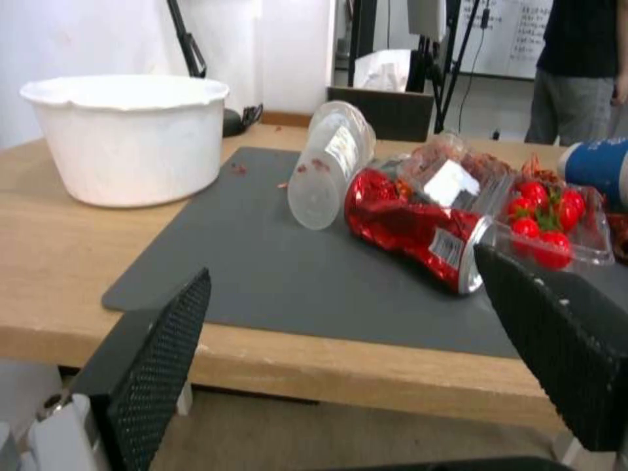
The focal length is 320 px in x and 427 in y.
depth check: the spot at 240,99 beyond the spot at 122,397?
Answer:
yes
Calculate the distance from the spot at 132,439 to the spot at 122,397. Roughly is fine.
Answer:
Estimated: 9 mm.
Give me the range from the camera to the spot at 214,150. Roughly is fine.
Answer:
I'd estimate 414 mm.
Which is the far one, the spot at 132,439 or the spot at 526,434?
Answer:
The spot at 526,434.
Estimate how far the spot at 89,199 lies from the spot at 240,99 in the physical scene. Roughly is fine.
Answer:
Somewhere around 506 mm.
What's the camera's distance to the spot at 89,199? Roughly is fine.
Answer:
About 357 mm from the camera.
